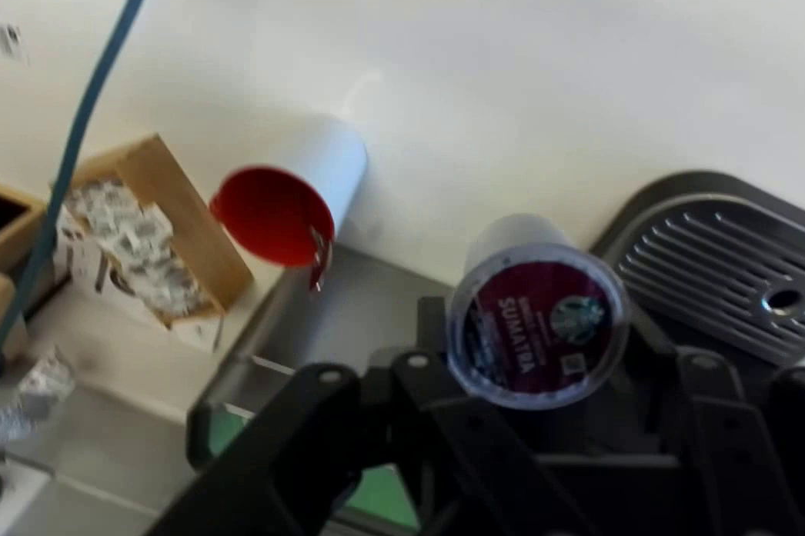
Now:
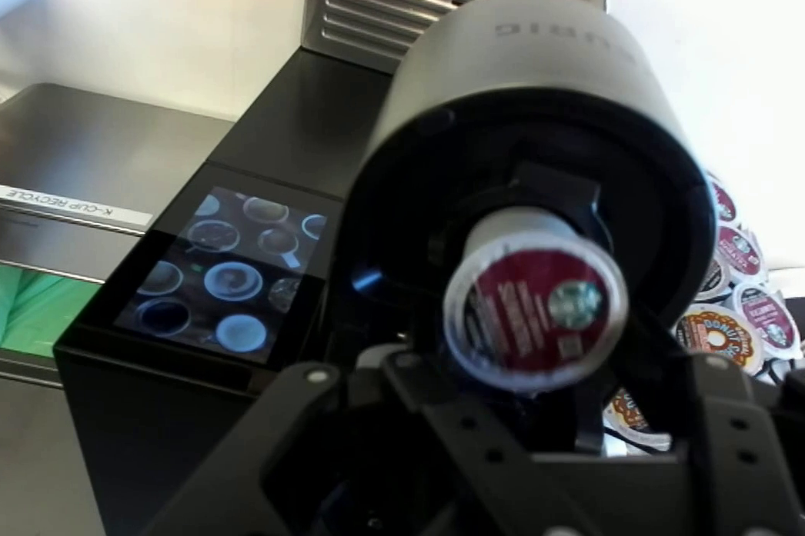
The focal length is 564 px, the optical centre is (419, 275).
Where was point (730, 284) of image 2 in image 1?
out of view
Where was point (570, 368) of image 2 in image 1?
moved
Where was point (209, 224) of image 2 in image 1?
hidden
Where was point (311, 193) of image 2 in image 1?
hidden
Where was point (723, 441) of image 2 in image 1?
on the gripper
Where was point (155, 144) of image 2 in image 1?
hidden
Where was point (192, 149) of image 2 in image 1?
hidden
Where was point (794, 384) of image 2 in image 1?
on the gripper
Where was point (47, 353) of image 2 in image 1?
hidden
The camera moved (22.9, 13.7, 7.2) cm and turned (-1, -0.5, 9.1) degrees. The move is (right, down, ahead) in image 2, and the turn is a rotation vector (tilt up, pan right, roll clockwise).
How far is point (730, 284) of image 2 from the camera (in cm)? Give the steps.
Same point in image 1: out of view, so can't triangulate
Depth ≈ 33.9 cm
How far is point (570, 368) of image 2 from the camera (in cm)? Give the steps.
Same point in image 1: it moved, so can't triangulate
Depth ≈ 14.7 cm
